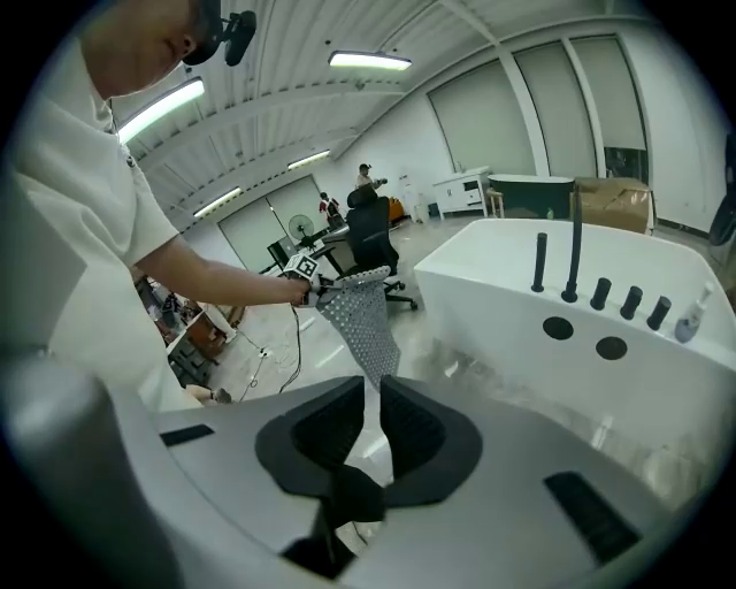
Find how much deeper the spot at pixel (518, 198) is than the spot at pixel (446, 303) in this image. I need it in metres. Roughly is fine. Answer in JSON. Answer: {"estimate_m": 1.0}
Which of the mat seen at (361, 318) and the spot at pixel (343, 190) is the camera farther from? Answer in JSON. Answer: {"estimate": "spot at pixel (343, 190)"}
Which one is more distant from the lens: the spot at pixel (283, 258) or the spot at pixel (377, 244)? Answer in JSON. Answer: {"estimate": "spot at pixel (283, 258)"}
